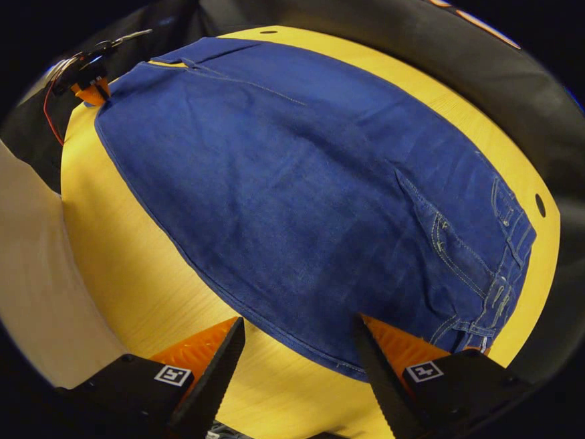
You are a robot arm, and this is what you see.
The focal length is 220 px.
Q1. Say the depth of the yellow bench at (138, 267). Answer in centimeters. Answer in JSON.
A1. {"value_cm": 16.1}

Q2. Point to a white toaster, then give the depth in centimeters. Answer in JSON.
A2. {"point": null, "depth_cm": null}

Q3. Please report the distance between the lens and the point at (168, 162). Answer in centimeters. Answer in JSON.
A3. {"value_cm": 18.5}

